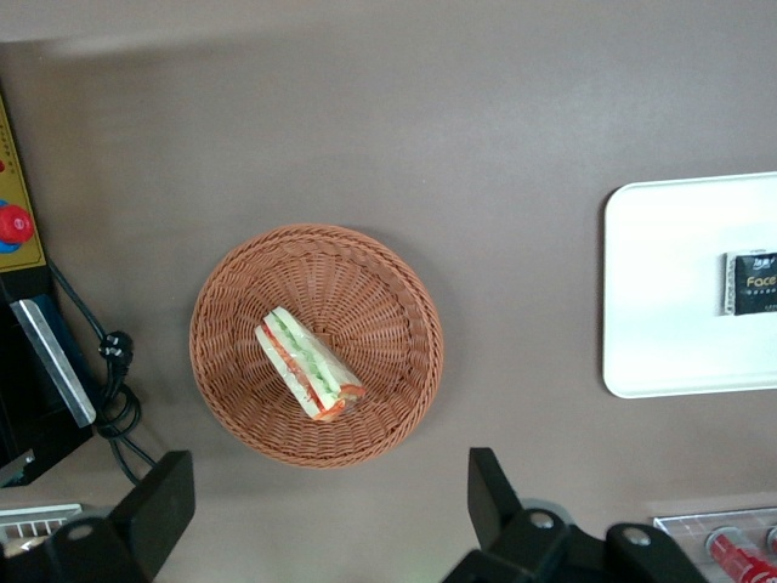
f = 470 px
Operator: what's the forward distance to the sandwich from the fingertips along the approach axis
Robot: 33.5 cm
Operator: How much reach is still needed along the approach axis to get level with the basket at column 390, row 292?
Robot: 40.7 cm
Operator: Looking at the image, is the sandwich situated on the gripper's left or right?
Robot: Left
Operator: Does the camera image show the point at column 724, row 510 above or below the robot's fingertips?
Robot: Below
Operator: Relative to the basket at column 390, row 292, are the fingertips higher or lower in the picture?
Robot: Lower
